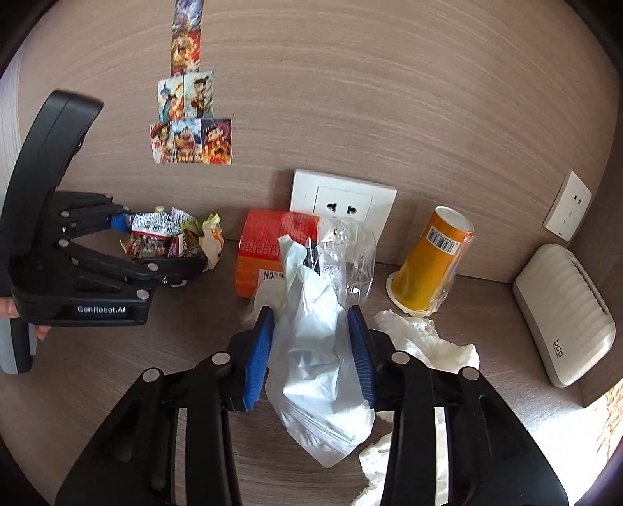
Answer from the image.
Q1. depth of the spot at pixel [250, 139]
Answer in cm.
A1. 17.0 cm

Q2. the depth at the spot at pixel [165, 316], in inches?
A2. 6.2 in

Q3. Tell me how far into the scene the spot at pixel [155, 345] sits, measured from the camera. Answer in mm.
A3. 138 mm

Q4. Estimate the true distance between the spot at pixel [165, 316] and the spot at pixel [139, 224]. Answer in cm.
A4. 7.4 cm

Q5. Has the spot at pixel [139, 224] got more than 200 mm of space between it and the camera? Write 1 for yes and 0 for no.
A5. 0

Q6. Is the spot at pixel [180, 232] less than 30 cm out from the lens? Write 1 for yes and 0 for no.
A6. 1

